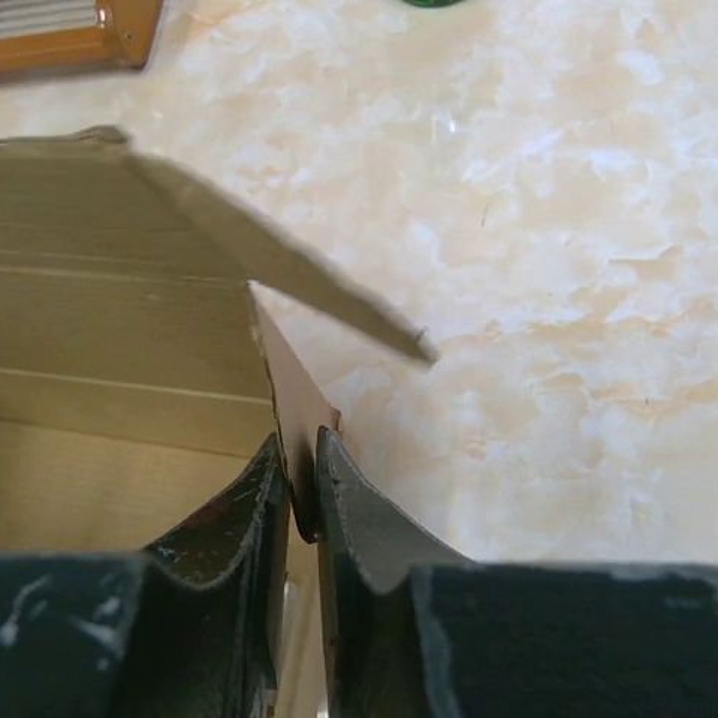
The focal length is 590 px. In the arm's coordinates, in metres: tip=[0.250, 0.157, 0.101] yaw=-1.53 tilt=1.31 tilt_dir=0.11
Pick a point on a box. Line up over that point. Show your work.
Box: pixel (103, 373)
Going straight down, the gripper lands at: (359, 509)
Offset right in the picture: about -0.074 m
Offset up in the picture: about 0.035 m
Picture right, in the arm's axes = (cos(yaw), sin(yaw)) = (cos(-1.53), sin(-1.53)) = (0.041, -0.999)
Picture up, in the arm's axes = (-sin(yaw), cos(yaw)) = (0.999, 0.041)
Move = offset right * picture right + offset up * picture up = -0.074 * (0.041, -0.999) + 0.035 * (0.999, 0.041) = (0.032, 0.075) m
Target = tip + move = (0.250, 0.157) + (0.032, 0.075) = (0.282, 0.232) m
Distance to move = sqrt(0.032^2 + 0.075^2) = 0.082 m
Already lined up (within 0.02 m)? 0.082 >= 0.02, so no
